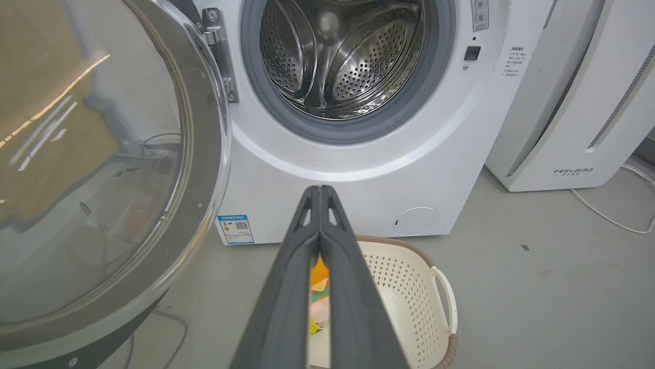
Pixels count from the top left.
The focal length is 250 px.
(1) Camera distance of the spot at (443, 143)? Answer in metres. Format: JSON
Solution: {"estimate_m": 0.493}
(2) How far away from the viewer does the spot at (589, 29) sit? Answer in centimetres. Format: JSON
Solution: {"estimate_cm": 53.3}
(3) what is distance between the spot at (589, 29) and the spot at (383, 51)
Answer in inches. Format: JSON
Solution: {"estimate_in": 19.1}
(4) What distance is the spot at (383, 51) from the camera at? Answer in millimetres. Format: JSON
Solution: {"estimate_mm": 693}
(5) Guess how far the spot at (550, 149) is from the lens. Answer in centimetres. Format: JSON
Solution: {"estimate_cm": 71.3}
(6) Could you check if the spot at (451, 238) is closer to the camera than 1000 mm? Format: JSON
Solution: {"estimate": true}
